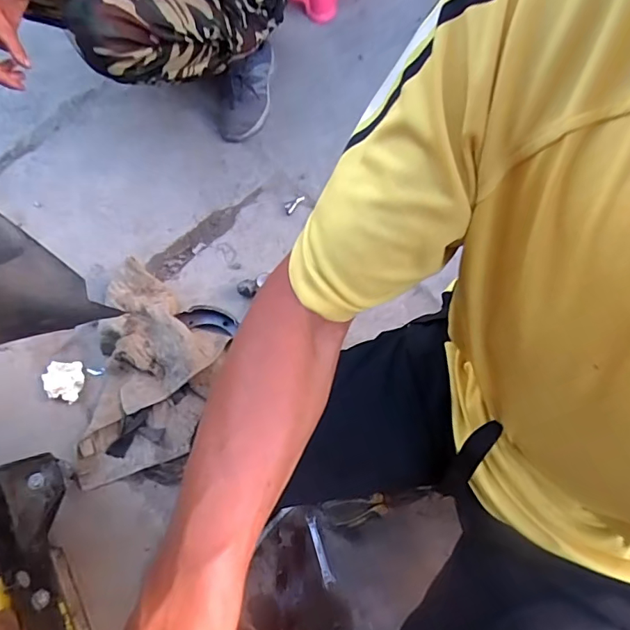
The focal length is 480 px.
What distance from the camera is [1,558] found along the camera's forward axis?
27.41 inches

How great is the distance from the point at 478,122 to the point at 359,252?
103 mm

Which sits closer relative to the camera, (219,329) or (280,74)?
(219,329)

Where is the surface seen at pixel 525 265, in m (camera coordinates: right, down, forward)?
(0.119, -0.028, 0.274)

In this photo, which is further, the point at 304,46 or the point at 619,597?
the point at 304,46

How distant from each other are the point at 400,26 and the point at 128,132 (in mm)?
708

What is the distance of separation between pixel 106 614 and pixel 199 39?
103.2 cm

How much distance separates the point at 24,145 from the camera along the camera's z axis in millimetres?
1128

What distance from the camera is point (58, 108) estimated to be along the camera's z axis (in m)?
1.175

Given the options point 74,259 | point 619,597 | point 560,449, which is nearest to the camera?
point 560,449

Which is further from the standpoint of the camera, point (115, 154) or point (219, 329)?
point (115, 154)

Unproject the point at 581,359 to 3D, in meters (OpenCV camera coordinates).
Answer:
(0.153, 0.025, 0.278)

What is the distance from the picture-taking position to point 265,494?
309 millimetres

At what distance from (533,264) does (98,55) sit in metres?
0.801

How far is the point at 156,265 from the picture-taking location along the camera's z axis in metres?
1.022

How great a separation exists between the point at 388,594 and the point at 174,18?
102.6 cm

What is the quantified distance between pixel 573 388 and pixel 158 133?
1.084m

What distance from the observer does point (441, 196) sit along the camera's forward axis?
272mm

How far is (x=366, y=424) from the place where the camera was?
57.7cm

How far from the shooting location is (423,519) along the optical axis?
83.6 centimetres

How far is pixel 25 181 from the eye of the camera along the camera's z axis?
108.9 centimetres

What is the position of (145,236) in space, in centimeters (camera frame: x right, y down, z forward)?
(-36.4, -16.8, 104.0)

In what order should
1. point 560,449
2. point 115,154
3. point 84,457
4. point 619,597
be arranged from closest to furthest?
point 560,449, point 619,597, point 84,457, point 115,154
